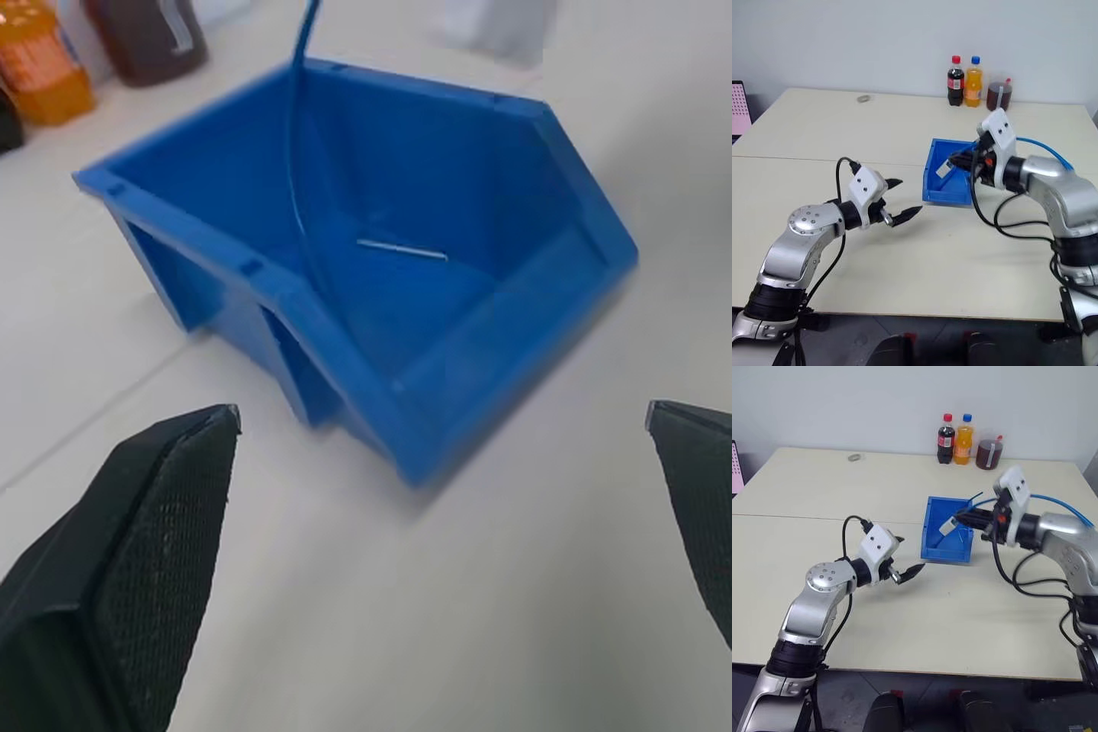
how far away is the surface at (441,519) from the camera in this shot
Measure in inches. 7.5 in
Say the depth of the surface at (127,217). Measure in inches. 8.8 in
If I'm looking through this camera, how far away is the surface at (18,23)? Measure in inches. 19.0 in
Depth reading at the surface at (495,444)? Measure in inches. 8.1 in
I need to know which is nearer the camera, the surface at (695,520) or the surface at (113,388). The surface at (695,520)
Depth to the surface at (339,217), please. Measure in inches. 12.5 in
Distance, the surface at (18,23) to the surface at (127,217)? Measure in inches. 15.2 in
